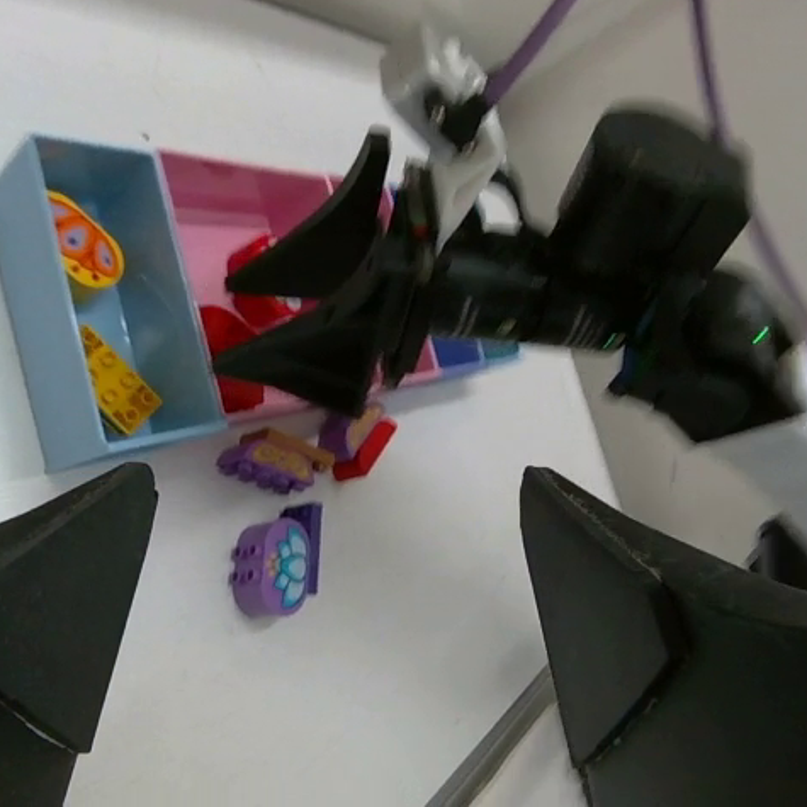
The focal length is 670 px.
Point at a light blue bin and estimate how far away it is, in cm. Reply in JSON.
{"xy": [145, 315], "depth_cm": 41.0}
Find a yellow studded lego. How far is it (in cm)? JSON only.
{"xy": [126, 400], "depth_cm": 39.1}
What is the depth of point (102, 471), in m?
0.397
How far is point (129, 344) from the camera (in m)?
0.424
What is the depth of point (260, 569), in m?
0.428
